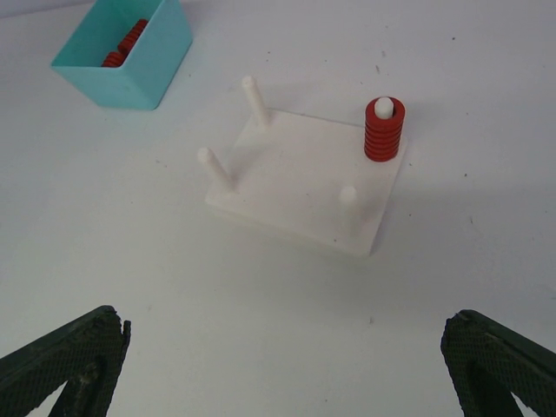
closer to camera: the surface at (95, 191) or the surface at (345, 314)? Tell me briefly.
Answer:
The surface at (345, 314), I think.
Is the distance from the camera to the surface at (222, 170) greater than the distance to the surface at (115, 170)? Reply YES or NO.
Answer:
NO
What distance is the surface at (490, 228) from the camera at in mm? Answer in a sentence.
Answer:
The camera is 272 millimeters from the surface at (490, 228).
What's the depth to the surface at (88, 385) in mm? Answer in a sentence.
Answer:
It's about 82 millimeters away.
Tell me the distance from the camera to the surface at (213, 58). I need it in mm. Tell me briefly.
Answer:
445 millimeters, roughly.
